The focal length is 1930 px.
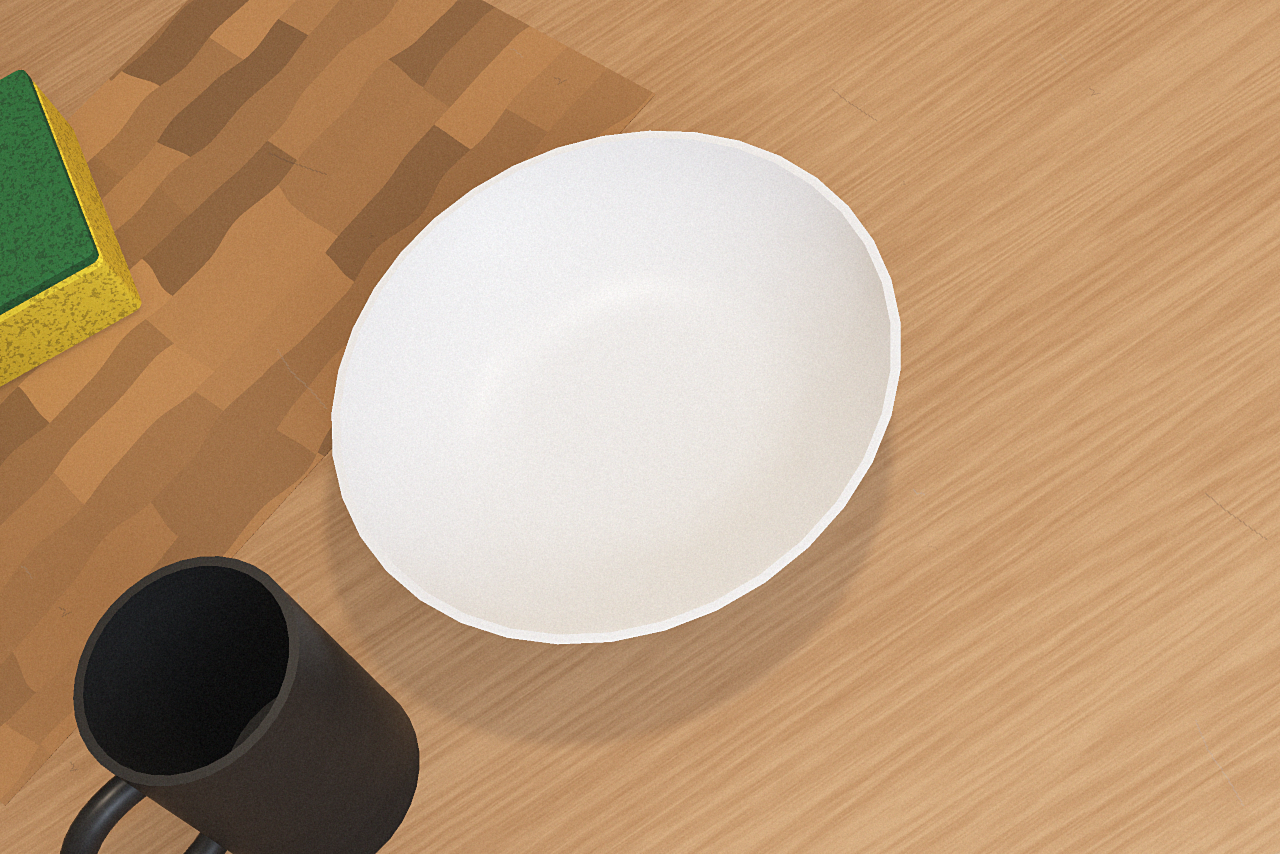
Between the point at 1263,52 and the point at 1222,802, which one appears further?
the point at 1263,52

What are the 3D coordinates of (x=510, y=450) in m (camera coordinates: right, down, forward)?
(-0.043, 0.008, 0.643)

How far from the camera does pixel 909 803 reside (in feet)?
1.82

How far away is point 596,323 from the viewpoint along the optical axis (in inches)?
25.92

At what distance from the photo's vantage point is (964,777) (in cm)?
55.3

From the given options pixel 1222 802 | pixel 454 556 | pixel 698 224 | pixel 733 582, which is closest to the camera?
pixel 1222 802

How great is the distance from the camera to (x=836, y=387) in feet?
2.00

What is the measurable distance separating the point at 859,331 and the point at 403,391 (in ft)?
0.50

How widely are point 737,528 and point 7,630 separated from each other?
0.26 meters

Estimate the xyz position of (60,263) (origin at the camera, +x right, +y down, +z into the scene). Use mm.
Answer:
(-207, -58, 688)

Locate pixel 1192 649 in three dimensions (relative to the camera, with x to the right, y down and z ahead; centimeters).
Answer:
(15.9, 6.4, 55.4)

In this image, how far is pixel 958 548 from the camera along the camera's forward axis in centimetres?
58.8

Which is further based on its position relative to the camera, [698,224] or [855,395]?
[698,224]

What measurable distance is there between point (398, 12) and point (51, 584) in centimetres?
26.0

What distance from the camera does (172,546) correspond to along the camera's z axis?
664 mm

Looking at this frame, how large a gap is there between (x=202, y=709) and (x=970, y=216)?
0.30 m

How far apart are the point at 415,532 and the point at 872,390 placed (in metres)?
0.15

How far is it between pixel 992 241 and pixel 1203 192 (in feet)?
0.23

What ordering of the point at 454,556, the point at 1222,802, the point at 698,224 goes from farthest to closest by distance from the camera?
1. the point at 698,224
2. the point at 454,556
3. the point at 1222,802

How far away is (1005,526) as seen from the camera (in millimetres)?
587

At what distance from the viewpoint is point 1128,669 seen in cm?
55.6

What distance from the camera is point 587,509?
24.57 inches
